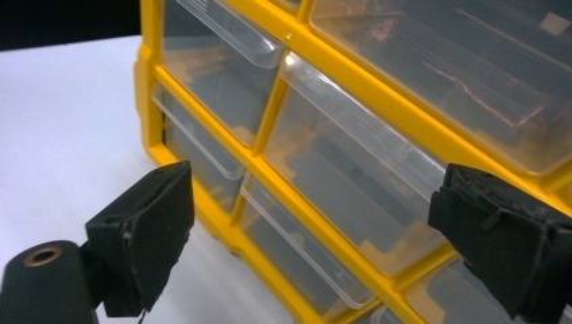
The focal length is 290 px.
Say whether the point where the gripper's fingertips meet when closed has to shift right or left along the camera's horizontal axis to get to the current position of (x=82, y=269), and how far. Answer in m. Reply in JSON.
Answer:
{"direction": "left", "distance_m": 0.049}

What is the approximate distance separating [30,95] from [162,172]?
36.9 centimetres

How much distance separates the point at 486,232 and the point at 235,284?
0.23 metres

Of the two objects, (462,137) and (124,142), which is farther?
(124,142)

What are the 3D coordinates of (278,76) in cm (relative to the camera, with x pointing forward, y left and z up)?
(15.9, 0.4, 4.6)

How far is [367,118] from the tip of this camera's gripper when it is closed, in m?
0.04

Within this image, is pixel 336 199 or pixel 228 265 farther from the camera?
pixel 228 265

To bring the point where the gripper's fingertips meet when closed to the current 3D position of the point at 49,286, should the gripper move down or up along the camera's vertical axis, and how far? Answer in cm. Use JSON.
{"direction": "down", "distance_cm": 1.6}

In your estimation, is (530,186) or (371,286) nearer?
(530,186)

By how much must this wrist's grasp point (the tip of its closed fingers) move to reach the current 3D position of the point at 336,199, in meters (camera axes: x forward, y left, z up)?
(0.061, -0.021, -0.016)

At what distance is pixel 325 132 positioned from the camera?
15.8 cm

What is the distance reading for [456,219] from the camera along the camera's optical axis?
8.3 centimetres

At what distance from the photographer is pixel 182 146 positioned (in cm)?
27.7

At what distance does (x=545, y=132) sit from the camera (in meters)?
0.10

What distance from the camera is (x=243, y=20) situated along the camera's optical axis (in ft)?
0.52

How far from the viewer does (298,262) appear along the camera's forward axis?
223mm

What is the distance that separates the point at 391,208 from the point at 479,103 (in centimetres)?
6.4

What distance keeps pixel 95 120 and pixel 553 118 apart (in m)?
0.39

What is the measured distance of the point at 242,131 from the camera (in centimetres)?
20.5

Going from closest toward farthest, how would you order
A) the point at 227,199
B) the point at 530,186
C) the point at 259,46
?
the point at 530,186 < the point at 259,46 < the point at 227,199

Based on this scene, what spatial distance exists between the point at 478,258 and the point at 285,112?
123 millimetres

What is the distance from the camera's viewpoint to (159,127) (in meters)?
0.29

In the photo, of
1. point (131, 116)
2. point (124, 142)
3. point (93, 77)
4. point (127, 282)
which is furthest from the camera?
point (93, 77)

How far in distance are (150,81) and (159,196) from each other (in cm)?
20.9

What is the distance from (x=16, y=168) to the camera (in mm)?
274

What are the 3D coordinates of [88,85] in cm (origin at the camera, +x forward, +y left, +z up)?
(37.3, 25.2, 9.7)

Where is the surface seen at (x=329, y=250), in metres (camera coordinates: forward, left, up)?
(0.187, -0.028, -0.057)
